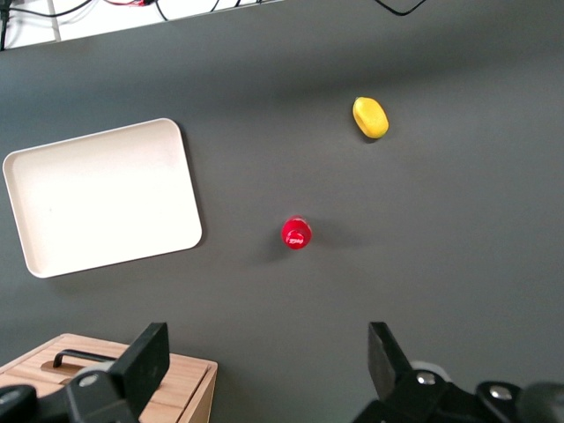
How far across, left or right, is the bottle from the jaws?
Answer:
Around 27 millimeters right.
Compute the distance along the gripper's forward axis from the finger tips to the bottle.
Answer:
The bottle: 366 millimeters.
